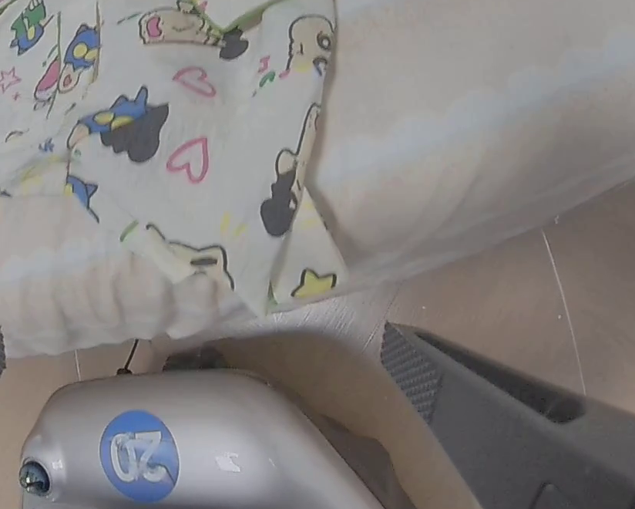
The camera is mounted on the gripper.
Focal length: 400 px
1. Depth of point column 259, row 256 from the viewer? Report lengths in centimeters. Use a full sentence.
Measured from the camera, point column 259, row 256 is 17.6 cm away.
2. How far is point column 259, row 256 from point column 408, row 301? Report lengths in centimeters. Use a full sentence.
Point column 259, row 256 and point column 408, row 301 sit about 43.8 cm from each other.
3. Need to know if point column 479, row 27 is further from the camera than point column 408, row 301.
No.
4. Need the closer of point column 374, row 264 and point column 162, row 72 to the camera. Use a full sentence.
From the camera's viewpoint, the closer of point column 374, row 264 and point column 162, row 72 is point column 162, row 72.
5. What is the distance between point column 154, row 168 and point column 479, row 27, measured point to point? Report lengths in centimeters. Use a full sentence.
In the real scene, point column 154, row 168 and point column 479, row 27 are separated by 16.9 cm, point to point.
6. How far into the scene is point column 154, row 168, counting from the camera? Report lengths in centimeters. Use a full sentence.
From the lens, point column 154, row 168 is about 16.9 cm away.
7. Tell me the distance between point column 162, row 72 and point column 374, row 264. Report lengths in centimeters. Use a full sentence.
In the real scene, point column 162, row 72 and point column 374, row 264 are separated by 14.4 cm, point to point.
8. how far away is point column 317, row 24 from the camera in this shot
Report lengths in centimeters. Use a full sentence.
The scene depth at point column 317, row 24 is 17.4 cm.
